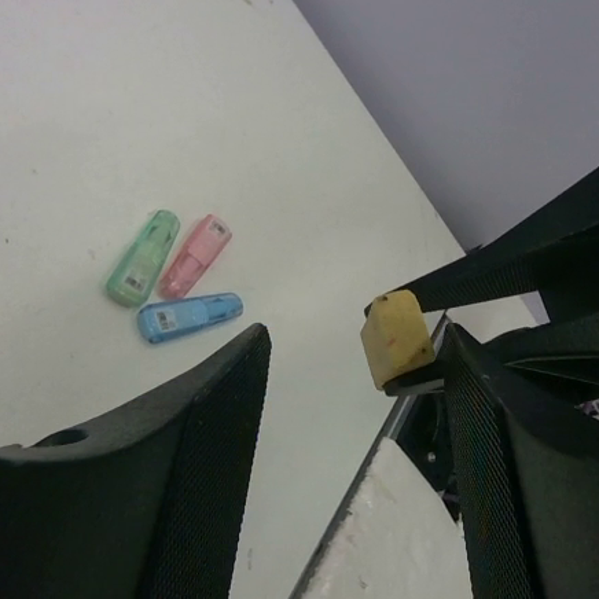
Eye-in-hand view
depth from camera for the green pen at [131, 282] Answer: 35.8 cm.
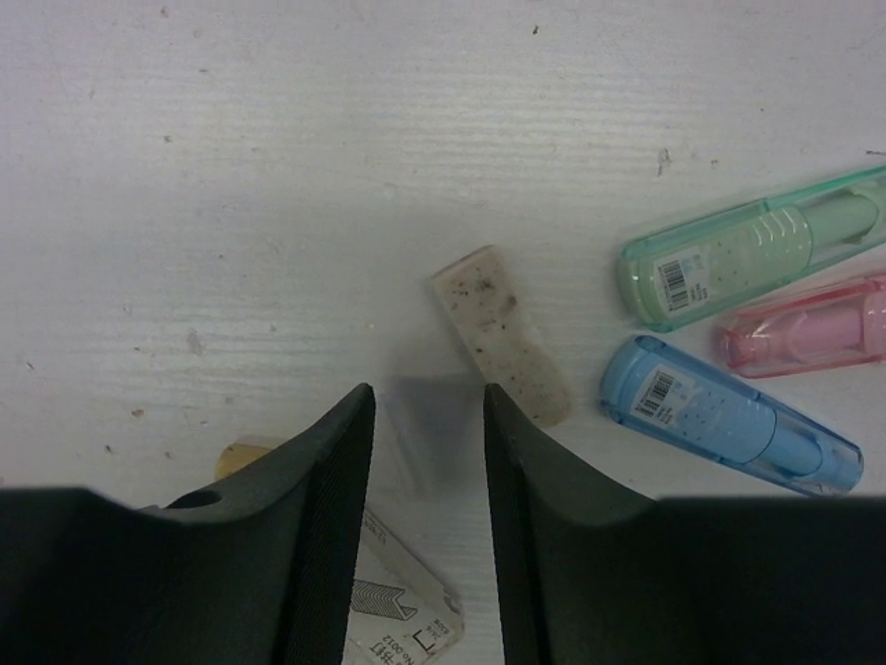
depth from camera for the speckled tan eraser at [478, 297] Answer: 14.7 cm.
